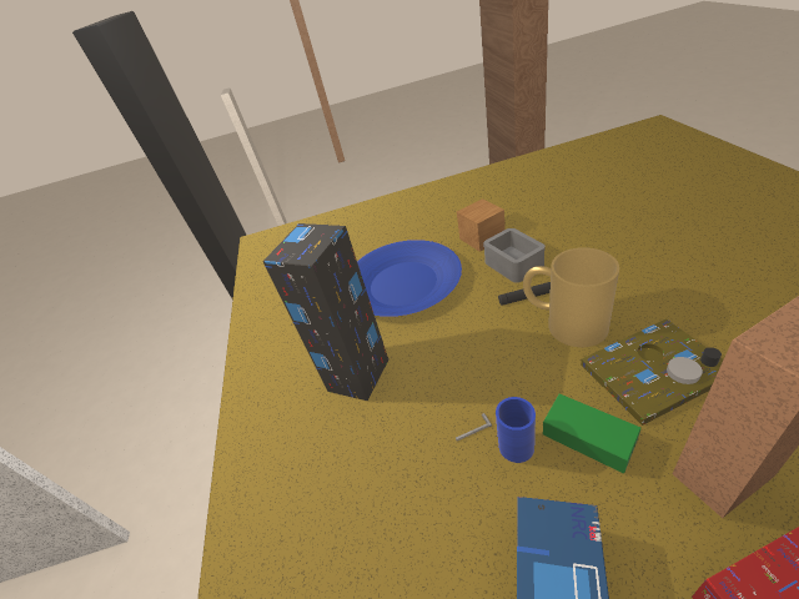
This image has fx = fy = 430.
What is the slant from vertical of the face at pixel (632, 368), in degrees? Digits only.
90

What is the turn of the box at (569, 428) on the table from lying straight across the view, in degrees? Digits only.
38

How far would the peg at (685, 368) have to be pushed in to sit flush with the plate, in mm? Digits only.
8

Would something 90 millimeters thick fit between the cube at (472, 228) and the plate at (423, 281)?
no

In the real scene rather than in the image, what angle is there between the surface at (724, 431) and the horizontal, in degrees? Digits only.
90

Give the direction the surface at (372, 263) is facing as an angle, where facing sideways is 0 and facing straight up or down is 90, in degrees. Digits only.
66

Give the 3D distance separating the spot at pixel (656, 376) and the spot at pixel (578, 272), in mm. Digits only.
151

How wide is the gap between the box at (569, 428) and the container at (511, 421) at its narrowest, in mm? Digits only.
13

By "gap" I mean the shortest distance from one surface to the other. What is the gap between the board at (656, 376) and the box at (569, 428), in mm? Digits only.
21

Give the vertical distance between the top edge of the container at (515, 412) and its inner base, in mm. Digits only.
59

